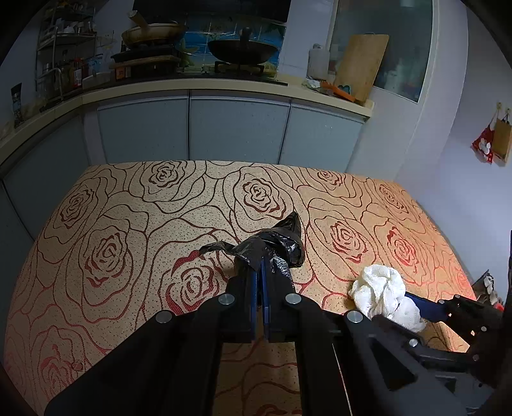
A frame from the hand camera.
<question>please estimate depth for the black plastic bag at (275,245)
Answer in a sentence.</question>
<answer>The black plastic bag at (275,245) appears at a camera distance of 128 mm.</answer>
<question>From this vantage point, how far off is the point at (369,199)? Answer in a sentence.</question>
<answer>The camera sees the point at (369,199) at a depth of 294 mm.</answer>
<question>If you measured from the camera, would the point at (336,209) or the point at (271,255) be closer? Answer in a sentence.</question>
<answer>When the point at (336,209) and the point at (271,255) are compared by distance to the camera, the closer is the point at (271,255).</answer>
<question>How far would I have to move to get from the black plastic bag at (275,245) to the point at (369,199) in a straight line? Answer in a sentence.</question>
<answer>Between the black plastic bag at (275,245) and the point at (369,199), the distance is 249 mm.</answer>
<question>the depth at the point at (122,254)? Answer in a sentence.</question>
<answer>Looking through the camera, the point at (122,254) is about 155 mm away.</answer>
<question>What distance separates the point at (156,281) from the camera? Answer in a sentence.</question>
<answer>The point at (156,281) has a depth from the camera of 144 mm.</answer>
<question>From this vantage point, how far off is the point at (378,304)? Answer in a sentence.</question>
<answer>Along the camera's viewing axis, the point at (378,304) is 120 mm out.</answer>
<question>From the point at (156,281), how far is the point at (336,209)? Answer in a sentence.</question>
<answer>The point at (156,281) and the point at (336,209) sit about 235 mm from each other.</answer>
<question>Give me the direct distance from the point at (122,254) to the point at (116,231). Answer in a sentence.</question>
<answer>Measured in 3D, the distance from the point at (122,254) to the point at (116,231) is 33 mm.</answer>
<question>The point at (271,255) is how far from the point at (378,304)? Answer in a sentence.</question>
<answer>The point at (378,304) and the point at (271,255) sit about 99 mm from each other.</answer>
